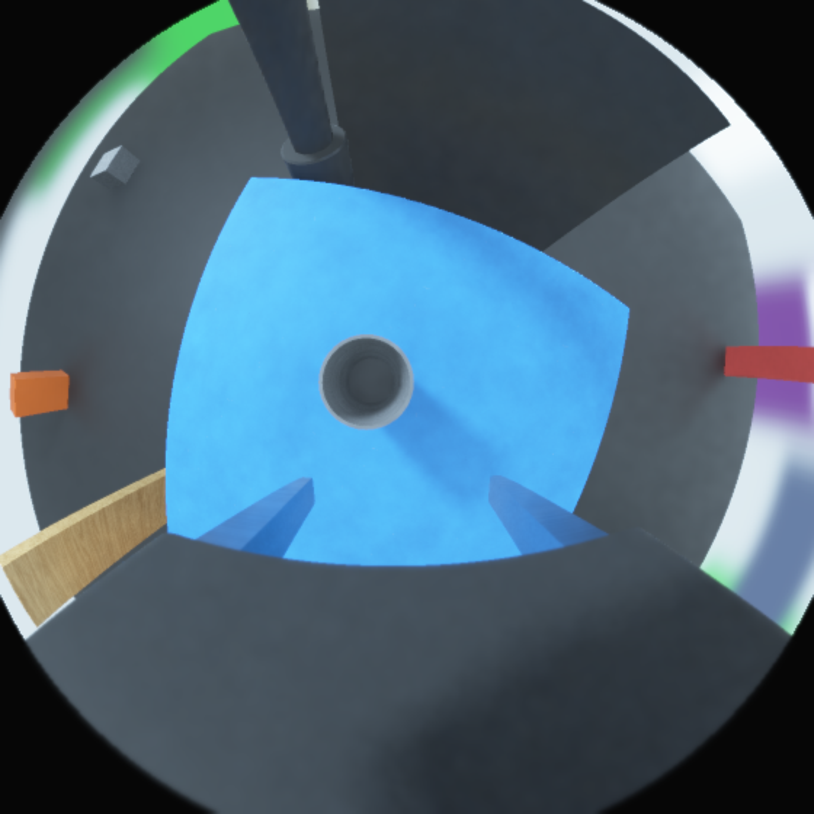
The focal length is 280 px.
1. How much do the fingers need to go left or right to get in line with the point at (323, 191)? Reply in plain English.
9.6 centimetres left, more or less.
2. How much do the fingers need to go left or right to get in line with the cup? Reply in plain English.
3.7 centimetres left, more or less.
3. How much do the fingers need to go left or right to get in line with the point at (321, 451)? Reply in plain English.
8.7 centimetres left, more or less.
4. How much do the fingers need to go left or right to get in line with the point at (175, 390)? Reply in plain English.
29.3 centimetres left, more or less.
